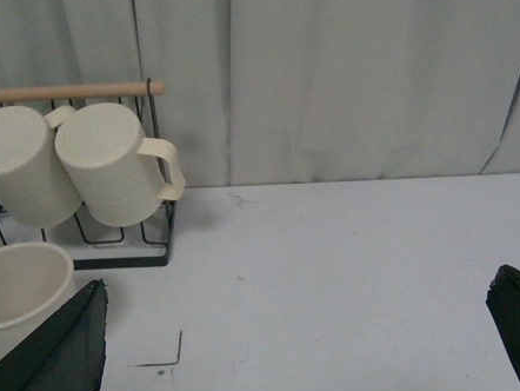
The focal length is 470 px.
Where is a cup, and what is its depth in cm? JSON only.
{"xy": [107, 154], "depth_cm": 39.3}
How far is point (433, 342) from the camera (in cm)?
40.2
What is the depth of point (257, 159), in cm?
59.5
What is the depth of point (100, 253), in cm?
51.0
